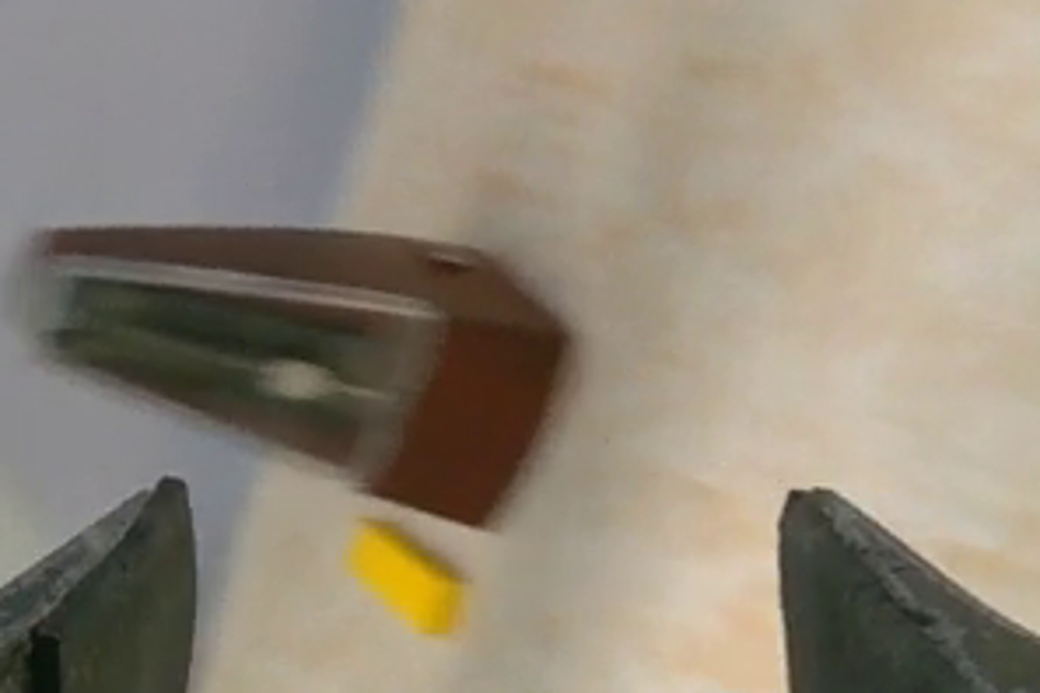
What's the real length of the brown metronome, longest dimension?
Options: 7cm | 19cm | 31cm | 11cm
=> 19cm
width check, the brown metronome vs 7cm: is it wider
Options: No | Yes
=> Yes
